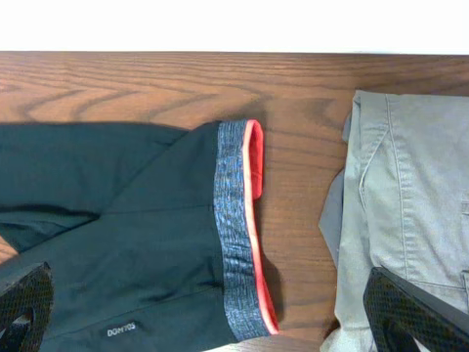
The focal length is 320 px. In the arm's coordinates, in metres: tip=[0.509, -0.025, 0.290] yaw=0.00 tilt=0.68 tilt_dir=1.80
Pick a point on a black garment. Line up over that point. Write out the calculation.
Black garment: pixel (110, 198)
Spot straight below the gripper: (254, 260)
Offset right in the picture ≈ -0.192 m
Offset up in the picture ≈ 0.078 m
Picture right, in the arm's axes = (cos(yaw), sin(yaw)) = (cos(0.00), sin(0.00)) = (1.000, 0.000)
Picture up, in the arm's axes = (-sin(yaw), cos(yaw)) = (0.000, 1.000)
Move = offset right × picture right + offset up × picture up = -0.192 × (1.000, 0.000) + 0.078 × (0.000, 1.000) = (-0.192, 0.078) m
New position = tip + move = (0.509, -0.025) + (-0.192, 0.078) = (0.317, 0.053) m
Length of the move = √((-0.192)² + 0.078²) = 0.207 m
Lined up before moving (within 0.02 m)? 0.207 ≥ 0.02, so no
